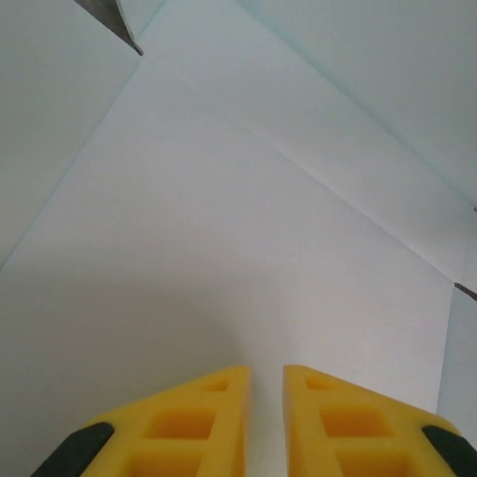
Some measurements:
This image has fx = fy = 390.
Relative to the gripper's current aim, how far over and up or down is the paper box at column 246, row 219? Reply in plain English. You point straight at the paper box at column 246, row 219 after moving 0.01 m to the left and 0.03 m up.
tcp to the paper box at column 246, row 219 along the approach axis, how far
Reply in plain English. Along the tool axis, the paper box at column 246, row 219 sits beyond the tool tip by 0.03 m.
